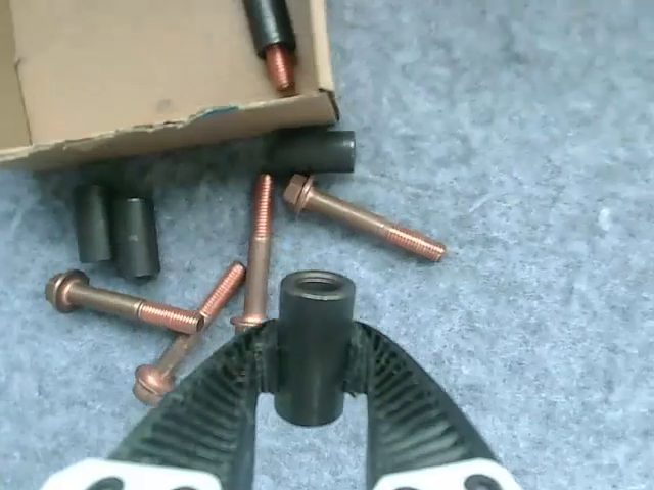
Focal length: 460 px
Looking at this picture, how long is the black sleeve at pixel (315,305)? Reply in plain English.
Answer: 37 mm end to end.
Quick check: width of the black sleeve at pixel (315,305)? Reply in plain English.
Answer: Somewhere near 14 mm.
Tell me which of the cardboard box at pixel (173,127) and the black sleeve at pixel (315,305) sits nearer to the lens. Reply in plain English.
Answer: It's the black sleeve.
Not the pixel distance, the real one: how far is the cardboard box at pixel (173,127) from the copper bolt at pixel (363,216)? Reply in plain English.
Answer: I'd say 84 mm.
